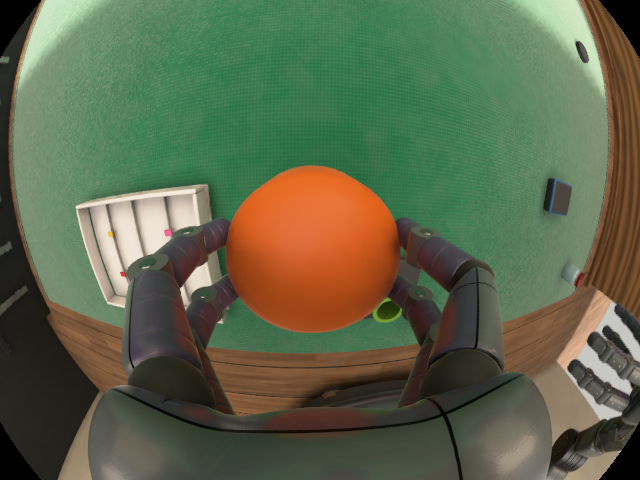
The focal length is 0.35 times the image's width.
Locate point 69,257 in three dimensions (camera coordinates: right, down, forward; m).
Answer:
(-0.773, 0.054, 0.363)

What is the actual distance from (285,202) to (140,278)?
0.258 feet

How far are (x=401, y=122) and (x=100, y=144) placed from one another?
0.604 metres

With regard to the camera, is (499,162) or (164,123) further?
(499,162)

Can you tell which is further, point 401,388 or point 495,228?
point 401,388

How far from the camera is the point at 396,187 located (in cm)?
35.2

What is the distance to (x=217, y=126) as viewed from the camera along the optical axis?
29.9cm

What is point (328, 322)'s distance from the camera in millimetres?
140

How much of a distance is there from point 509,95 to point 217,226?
1.897 ft

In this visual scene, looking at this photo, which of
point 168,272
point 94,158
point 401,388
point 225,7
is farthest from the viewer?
point 401,388

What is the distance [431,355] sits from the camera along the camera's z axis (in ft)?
0.165

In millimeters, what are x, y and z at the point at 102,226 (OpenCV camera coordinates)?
(-503, -31, 336)

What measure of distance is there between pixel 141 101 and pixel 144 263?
1.367ft

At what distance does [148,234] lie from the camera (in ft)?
1.157

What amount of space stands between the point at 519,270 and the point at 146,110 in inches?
37.77

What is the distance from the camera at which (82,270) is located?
382mm

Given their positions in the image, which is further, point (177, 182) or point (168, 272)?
point (177, 182)

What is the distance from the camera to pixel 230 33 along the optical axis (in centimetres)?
23.4

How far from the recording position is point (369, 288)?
130 mm

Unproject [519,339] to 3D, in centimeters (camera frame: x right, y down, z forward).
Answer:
(84.6, 42.2, 60.0)

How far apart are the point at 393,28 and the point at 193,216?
48.6cm

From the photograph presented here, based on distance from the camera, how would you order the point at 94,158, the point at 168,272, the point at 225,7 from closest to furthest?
the point at 168,272
the point at 225,7
the point at 94,158

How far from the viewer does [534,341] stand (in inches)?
25.36
